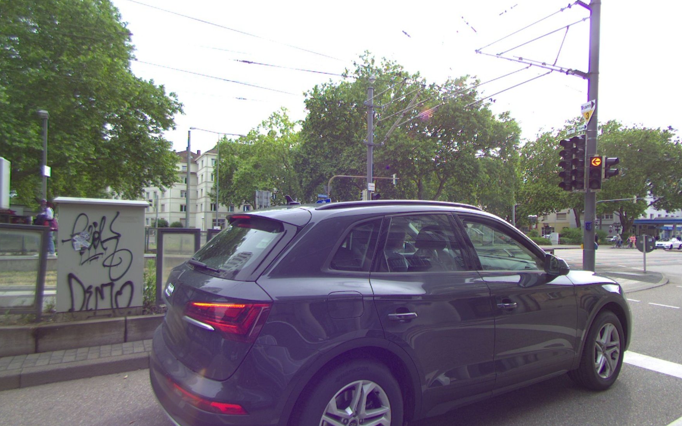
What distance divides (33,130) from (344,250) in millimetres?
28732

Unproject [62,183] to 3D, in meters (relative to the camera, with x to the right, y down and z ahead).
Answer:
(-32.19, -3.29, 43.75)

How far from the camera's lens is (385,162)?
1498 inches

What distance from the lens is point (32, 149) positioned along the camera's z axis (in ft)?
79.1

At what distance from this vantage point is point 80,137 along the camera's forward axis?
2539cm

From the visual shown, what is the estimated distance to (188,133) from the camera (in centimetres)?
3177

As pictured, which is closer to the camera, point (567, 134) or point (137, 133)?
point (567, 134)

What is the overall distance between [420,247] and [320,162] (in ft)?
141

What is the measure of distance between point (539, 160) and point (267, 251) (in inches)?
3247

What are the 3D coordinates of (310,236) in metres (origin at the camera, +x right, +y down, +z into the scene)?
(-0.18, 0.13, 2.22)

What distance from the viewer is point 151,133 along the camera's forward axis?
36547 millimetres

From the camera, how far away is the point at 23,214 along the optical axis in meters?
51.9

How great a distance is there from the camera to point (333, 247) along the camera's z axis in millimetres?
2259

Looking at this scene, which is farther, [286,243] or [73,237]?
[73,237]

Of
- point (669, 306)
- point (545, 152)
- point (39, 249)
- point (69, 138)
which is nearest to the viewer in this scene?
point (39, 249)

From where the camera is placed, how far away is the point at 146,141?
31.0 metres

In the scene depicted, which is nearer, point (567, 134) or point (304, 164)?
point (567, 134)

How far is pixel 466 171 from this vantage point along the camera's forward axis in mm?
36788

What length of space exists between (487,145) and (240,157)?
37571mm

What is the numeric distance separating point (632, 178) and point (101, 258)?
74919mm

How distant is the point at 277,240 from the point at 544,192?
80335 mm

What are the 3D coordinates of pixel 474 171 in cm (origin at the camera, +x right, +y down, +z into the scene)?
(1287, -382, 3725)

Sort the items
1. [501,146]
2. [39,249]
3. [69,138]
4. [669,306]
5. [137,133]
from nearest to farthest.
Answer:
[39,249] → [669,306] → [69,138] → [137,133] → [501,146]
